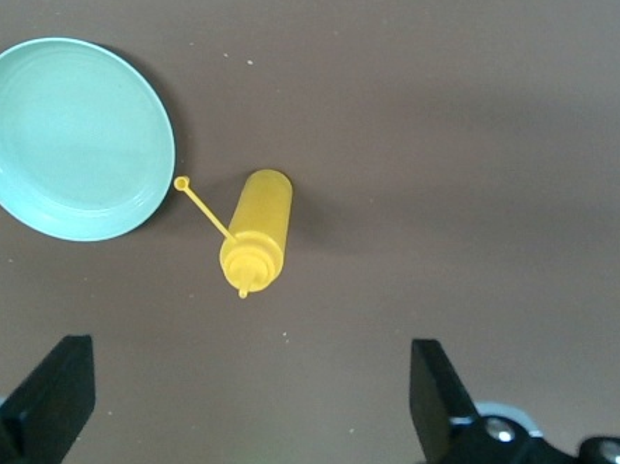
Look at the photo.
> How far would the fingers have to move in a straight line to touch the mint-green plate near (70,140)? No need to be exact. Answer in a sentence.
Right now, the mint-green plate is 0.42 metres from the gripper tips.
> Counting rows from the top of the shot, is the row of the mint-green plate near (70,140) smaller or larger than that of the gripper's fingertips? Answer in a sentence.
The row number is smaller for the mint-green plate near (70,140).
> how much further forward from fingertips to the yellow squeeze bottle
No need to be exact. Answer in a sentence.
In the gripper's forward direction, the gap from the tips to the yellow squeeze bottle measures 0.22 metres.
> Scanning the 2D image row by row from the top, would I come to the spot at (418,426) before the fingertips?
No.
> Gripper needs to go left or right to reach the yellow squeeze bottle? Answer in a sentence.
With the gripper as reference, the yellow squeeze bottle sits to the left.
